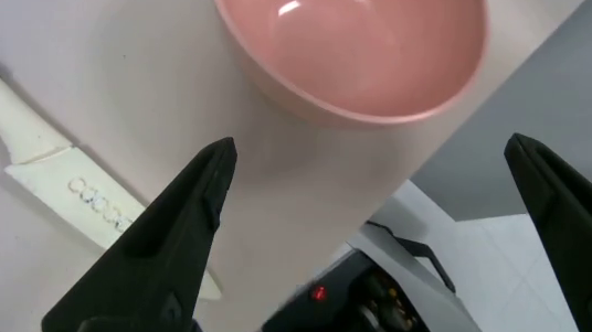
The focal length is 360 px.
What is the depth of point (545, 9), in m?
0.34
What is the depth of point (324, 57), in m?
0.25
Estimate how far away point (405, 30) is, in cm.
23.3
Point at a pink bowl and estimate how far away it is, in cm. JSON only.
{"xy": [360, 38], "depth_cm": 25.1}
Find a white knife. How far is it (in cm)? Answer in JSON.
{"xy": [53, 169], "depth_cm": 17.4}
